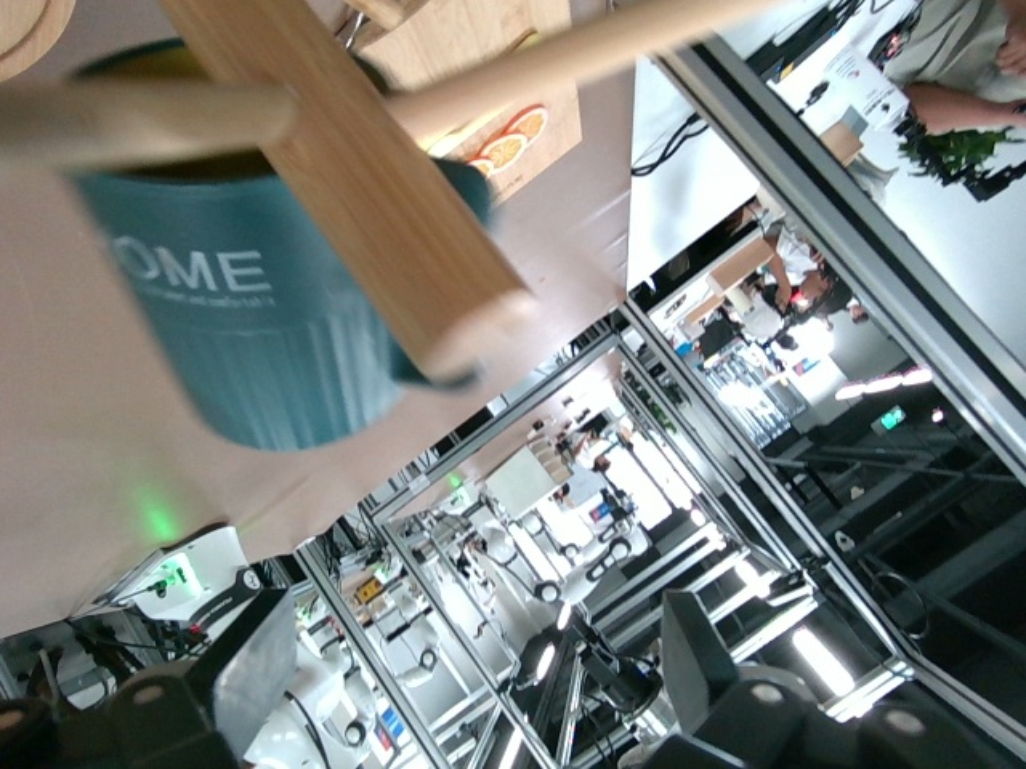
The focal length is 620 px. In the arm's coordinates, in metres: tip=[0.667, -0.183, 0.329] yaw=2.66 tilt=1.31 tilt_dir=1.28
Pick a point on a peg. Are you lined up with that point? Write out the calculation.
Peg: at (146, 122)
Spot straight below the gripper: (332, 420)
Gap right in the picture: about 0.015 m, after correcting for the viewing angle (in raw pixels, the point is left of the landing spot)
Gap up in the picture: about 0.084 m
Picture right, in the arm's axes = (cos(yaw), sin(yaw)) = (cos(2.66), sin(2.66)) = (-0.886, 0.463)
Picture up, in the arm's axes = (-sin(yaw), cos(yaw)) = (-0.463, -0.886)
Move = gap right * picture right + gap up * picture up = 0.015 * (-0.886, 0.463) + 0.084 * (-0.463, -0.886) = (-0.052, -0.067) m
New position = tip + move = (0.667, -0.183) + (-0.052, -0.067) = (0.615, -0.250) m
Length of the move = sqrt((-0.052)^2 + (-0.067)^2) = 0.085 m
Lined up (within 0.02 m)? 0.085 >= 0.02, so no
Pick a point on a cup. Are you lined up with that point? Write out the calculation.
Cup: at (257, 313)
Spot straight below the gripper: (332, 420)
Gap right in the picture: about 0.006 m, after correcting for the viewing angle (in raw pixels, the point is left of the landing spot)
Gap up in the picture: about 0.038 m
Picture right, in the arm's axes = (cos(yaw), sin(yaw)) = (cos(2.66), sin(2.66)) = (-0.886, 0.463)
Picture up, in the arm's axes = (-sin(yaw), cos(yaw)) = (-0.463, -0.886)
Move = gap right * picture right + gap up * picture up = 0.006 * (-0.886, 0.463) + 0.038 * (-0.463, -0.886) = (-0.023, -0.031) m
New position = tip + move = (0.667, -0.183) + (-0.023, -0.031) = (0.644, -0.214) m
Length of the move = sqrt((-0.023)^2 + (-0.031)^2) = 0.039 m
Lined up (within 0.02 m)? 0.039 >= 0.02, so no
